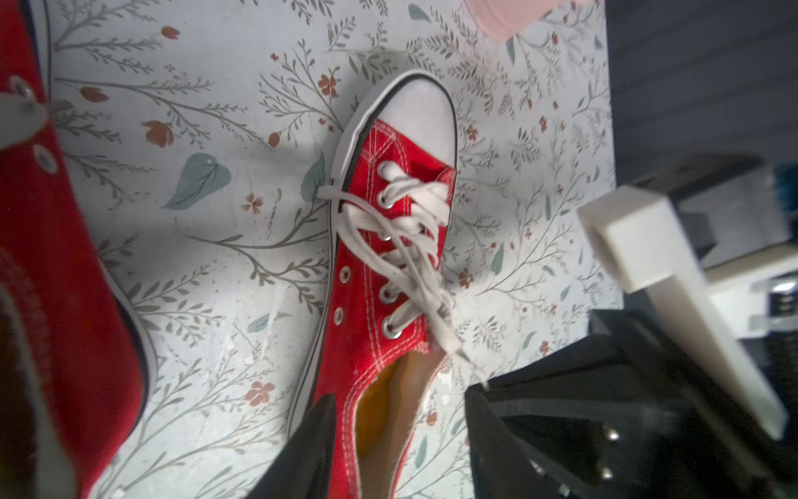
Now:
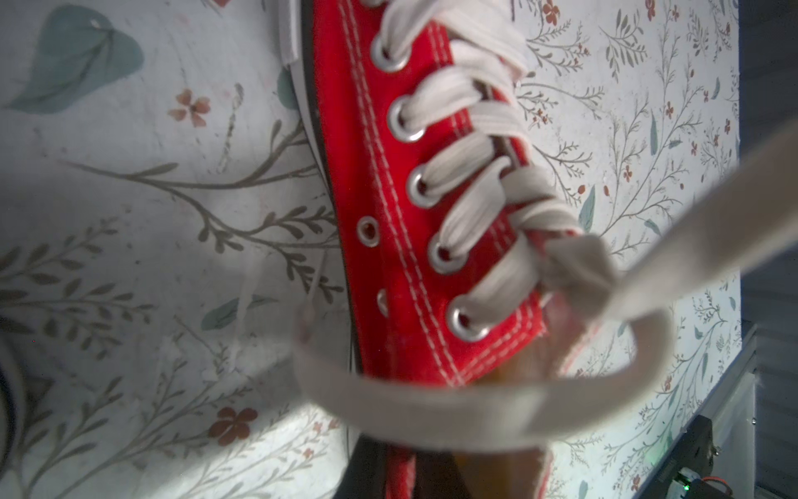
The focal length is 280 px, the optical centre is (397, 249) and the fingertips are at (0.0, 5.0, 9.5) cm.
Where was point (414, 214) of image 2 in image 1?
[376, 274]
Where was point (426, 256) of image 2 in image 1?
[378, 293]
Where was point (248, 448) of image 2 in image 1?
[267, 409]
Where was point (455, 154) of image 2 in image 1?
[402, 252]
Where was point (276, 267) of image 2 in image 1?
[292, 294]
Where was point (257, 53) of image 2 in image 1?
[290, 171]
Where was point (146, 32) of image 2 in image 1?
[233, 164]
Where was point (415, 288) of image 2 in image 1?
[369, 307]
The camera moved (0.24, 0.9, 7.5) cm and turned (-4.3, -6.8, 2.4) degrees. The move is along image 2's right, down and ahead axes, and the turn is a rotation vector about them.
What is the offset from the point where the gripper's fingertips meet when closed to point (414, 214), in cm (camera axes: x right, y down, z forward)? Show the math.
Match in image 1: (376, 274)
Lens distortion: small, but non-square pixels can throw off triangulation
Depth: about 8.0 cm
Right of the camera = (x - centre x) * depth / focal length = (414 - 397) * 8.0 / 280 = 0.5 cm
Down from the camera = (y - centre y) * depth / focal length = (214 - 249) * 8.0 / 280 = -1.0 cm
Offset = (right, down, depth) - fingertips = (0.5, -1.0, 8.0) - (0.0, 5.0, 9.5) = (0.5, -6.0, -1.5) cm
Is that point where the fingertips would close? no
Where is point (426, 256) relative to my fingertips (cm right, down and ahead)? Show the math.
Match in image 1: (378, 293)
Lens distortion: small, but non-square pixels can throw off triangulation
Depth: about 7.9 cm
Right of the camera = (x - centre x) * depth / focal length = (426 - 397) * 7.9 / 280 = 0.8 cm
Down from the camera = (y - centre y) * depth / focal length = (256 - 249) * 7.9 / 280 = 0.2 cm
Offset = (right, down, depth) - fingertips = (0.8, 0.2, 7.9) - (0.0, 5.0, 9.5) = (0.8, -4.8, -1.6) cm
Is that point where the fingertips would close? no
